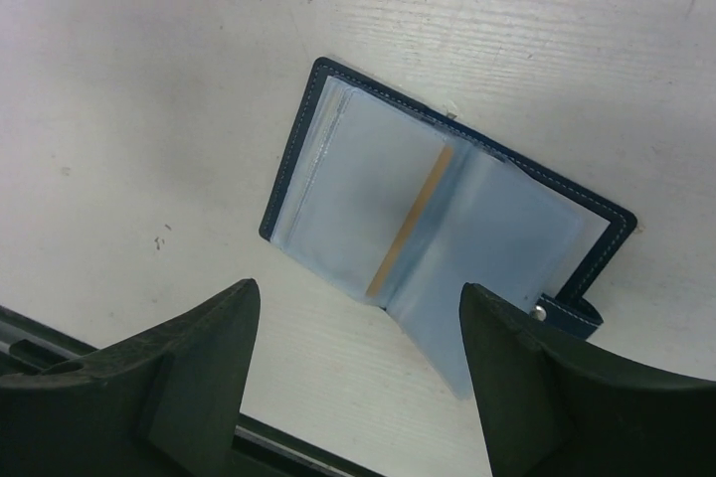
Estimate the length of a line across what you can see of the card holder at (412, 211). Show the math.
True span ≈ 16.7 cm
Opposite edges: (280, 168), (594, 329)
Apparent span = √((594 - 280)² + (329 - 168)²) = 353 px
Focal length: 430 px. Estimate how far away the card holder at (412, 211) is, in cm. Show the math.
Depth = focal length · true span / apparent span = 430 · 16.7 / 353 = 20.3 cm
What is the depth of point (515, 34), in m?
0.178
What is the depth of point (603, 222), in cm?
18.4
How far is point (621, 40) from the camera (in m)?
0.167
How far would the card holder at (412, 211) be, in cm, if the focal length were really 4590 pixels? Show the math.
Depth = focal length · true span / apparent span = 4590 · 16.7 / 353 = 217.1 cm
